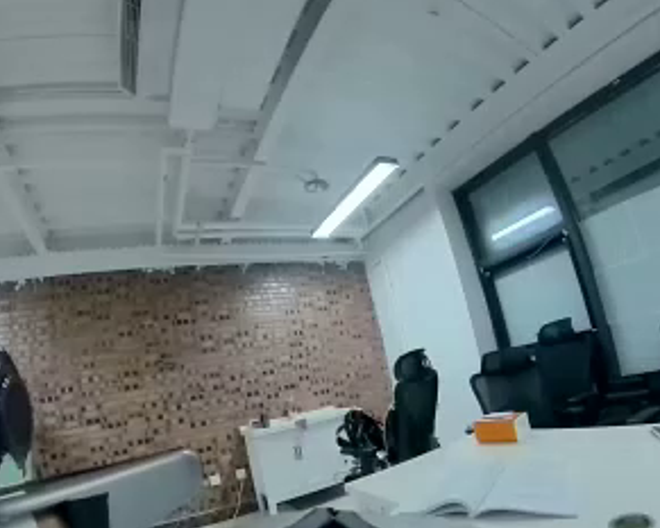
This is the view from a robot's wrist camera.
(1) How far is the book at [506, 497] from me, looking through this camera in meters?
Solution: 0.47 m, roughly.
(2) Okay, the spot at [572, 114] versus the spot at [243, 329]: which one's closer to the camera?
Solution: The spot at [572, 114], by the look of it.
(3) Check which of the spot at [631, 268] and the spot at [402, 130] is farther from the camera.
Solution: The spot at [402, 130] is farther.
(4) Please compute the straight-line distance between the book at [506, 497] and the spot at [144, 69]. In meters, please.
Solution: Approximately 1.99 m.
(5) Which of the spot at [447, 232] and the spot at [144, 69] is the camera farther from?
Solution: The spot at [447, 232] is deeper.
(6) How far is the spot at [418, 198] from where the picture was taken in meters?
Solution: About 3.34 m.
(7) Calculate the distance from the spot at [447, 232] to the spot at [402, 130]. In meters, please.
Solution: Roughly 0.96 m.
